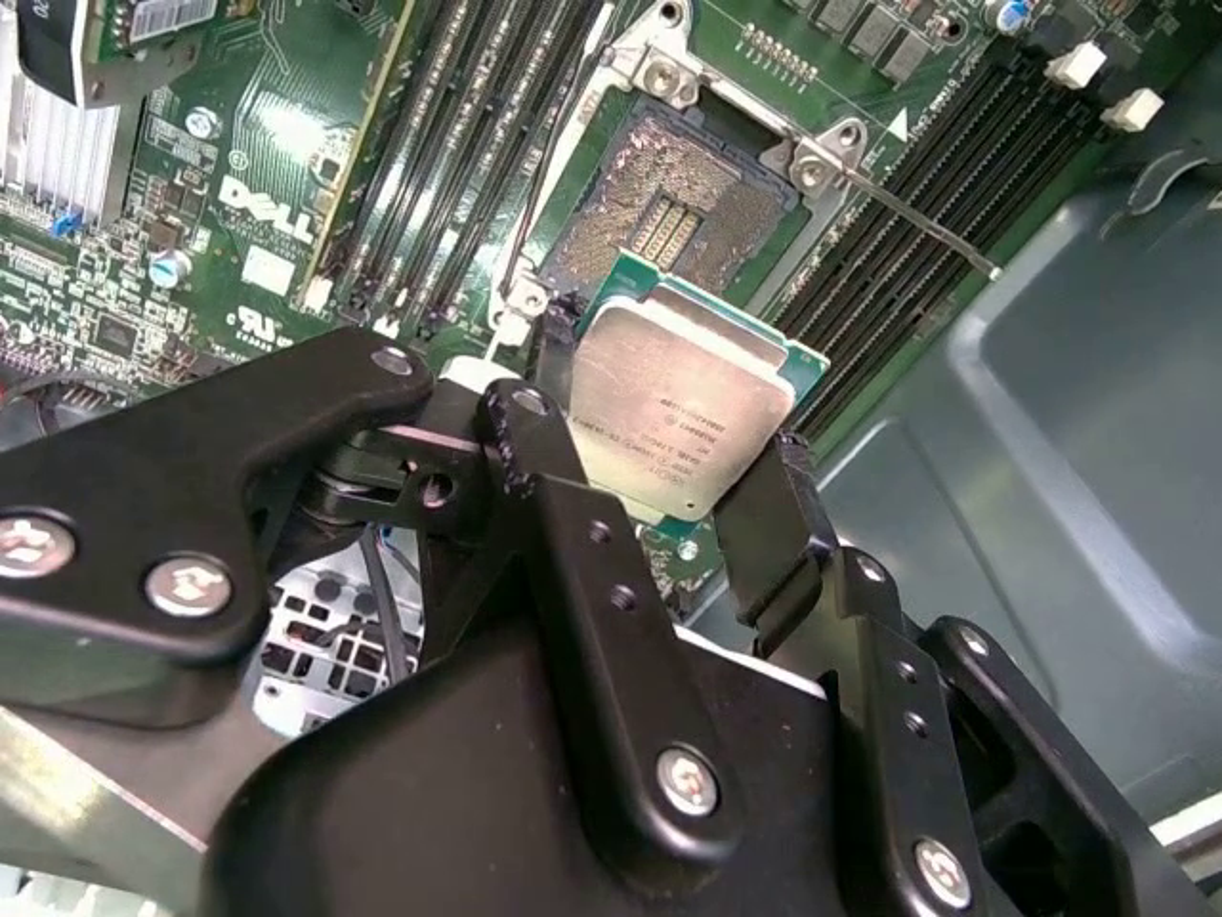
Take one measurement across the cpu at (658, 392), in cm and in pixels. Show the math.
Real size: about 4.2 cm
Edges: (577, 346), (760, 450)
Size in pixels = sqrt((760 - 577)^2 + (450 - 346)^2) = 210 px
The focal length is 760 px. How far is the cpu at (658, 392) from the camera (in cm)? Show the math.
Depth = focal length * real size / size in pixels = 760 * 4.2 / 210 = 15.2 cm
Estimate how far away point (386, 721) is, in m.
0.062
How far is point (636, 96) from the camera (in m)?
0.191
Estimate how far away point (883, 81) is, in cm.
19.0
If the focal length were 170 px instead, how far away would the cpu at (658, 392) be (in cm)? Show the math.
Depth = focal length * real size / size in pixels = 170 * 4.2 / 210 = 3.4 cm
